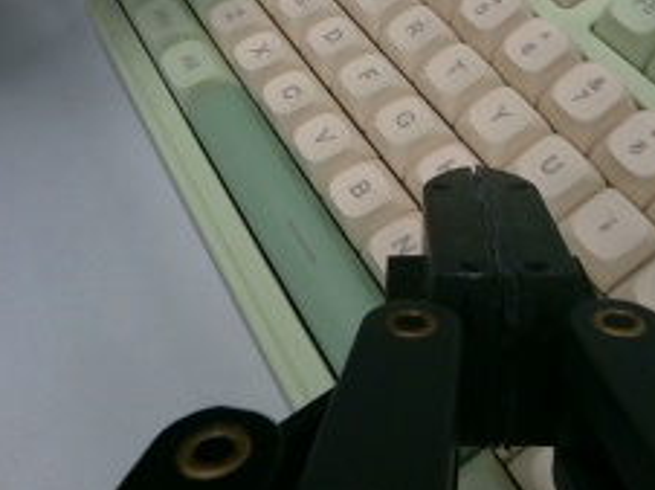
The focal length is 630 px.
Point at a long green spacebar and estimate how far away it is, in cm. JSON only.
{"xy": [331, 288], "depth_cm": 14.0}
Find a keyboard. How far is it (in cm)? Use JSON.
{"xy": [395, 27], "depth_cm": 17.5}
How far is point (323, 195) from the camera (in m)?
0.154
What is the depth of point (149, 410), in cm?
16.0
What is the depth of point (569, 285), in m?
0.072
